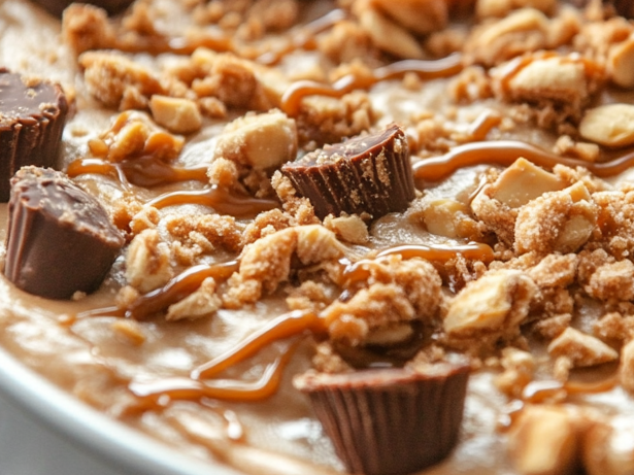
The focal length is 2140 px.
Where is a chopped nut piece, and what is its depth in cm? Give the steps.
Pixel: (491, 304)
Edge pixels: (443, 325), (533, 284)
Size in pixels = √((533 − 443)² + (325 − 284)²) = 99 px
Physical size ≈ 1.9 cm
Distance = focal length × physical size ÷ size in pixels = 2140 × 1.9 ÷ 99 = 41.1 cm
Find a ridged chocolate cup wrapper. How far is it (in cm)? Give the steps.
Pixel: (391, 414)
Edge pixels: (318, 415), (461, 413)
Size in pixels = √((461 − 318)² + (415 − 413)²) = 143 px
Physical size ≈ 2.6 cm
Distance = focal length × physical size ÷ size in pixels = 2140 × 2.6 ÷ 143 = 38.9 cm
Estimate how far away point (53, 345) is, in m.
0.410
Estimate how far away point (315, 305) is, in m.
0.422
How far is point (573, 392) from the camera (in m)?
0.407
